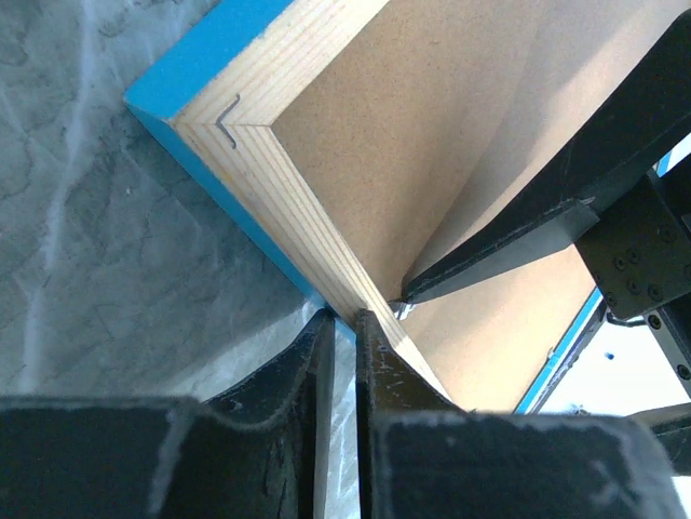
The z-distance from the camera to the surface at column 167, row 271 is 4 inches.
The z-distance from the camera to the surface at column 125, row 274 is 4 inches.
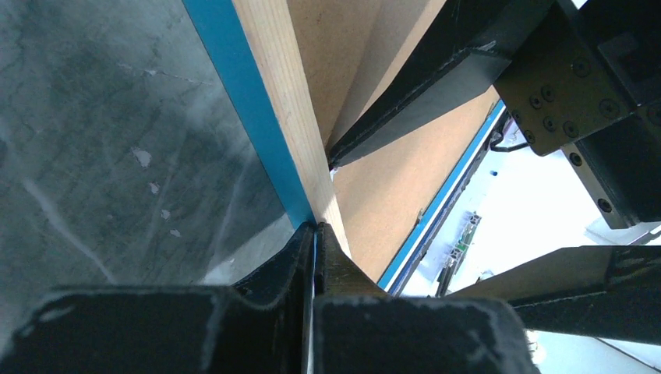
The z-distance from the camera to the surface at column 374, row 264 is 12 inches.
The z-distance from the camera to the surface at column 338, row 89 is 5 inches.
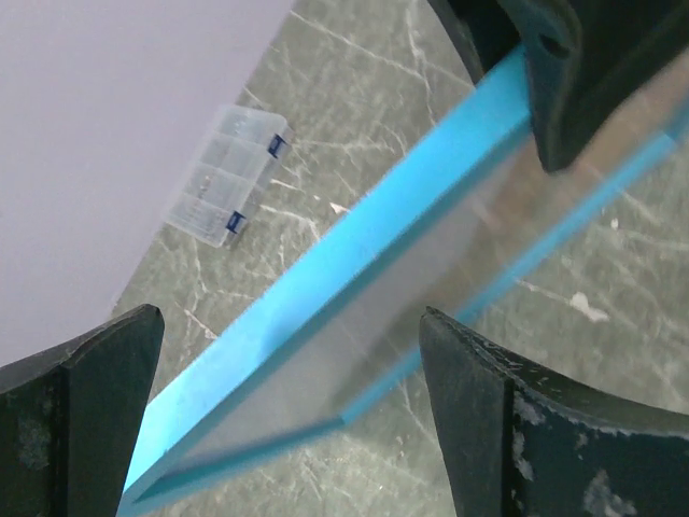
The z-distance from the camera to the surface at column 27, row 140 is 21 inches.
The z-distance from the camera to the surface at column 375, row 161 is 23 inches.
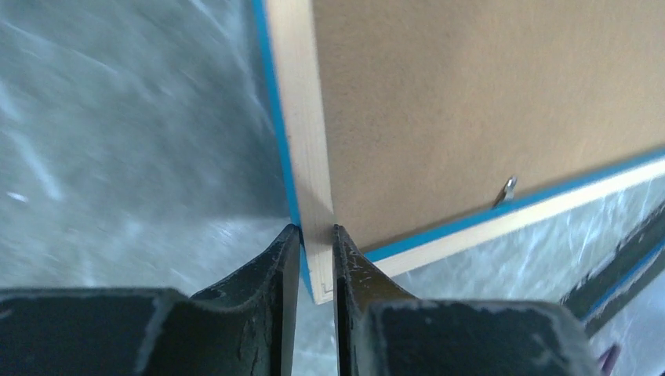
The z-distance from the camera to the surface at column 450, row 211 is 8 inches.
The z-distance from the camera to the surface at column 218, row 52 is 5 inches.
